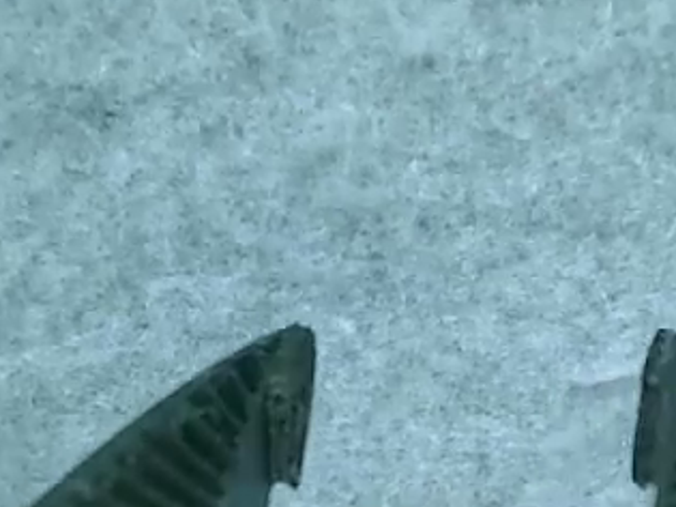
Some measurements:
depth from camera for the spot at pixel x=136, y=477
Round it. 10 cm
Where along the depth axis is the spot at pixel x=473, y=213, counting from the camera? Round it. 18 cm
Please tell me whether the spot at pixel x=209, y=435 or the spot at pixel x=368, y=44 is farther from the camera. The spot at pixel x=368, y=44
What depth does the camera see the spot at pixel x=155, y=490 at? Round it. 10 cm
